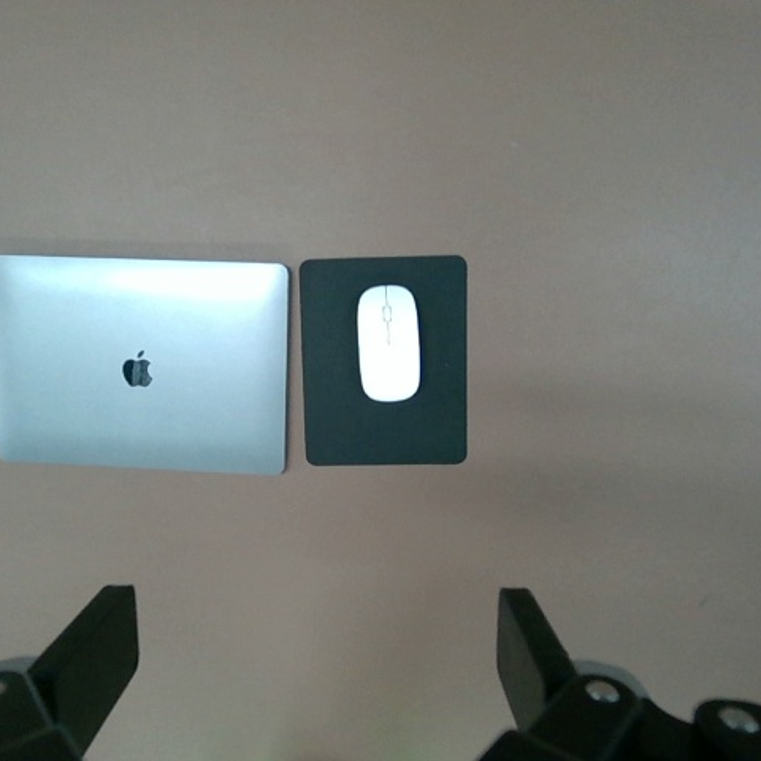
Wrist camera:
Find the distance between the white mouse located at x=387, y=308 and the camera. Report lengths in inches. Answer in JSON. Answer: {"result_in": 23.2}
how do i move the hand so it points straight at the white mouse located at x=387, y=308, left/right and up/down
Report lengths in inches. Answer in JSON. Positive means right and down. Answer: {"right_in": 1.6, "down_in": -3.9}
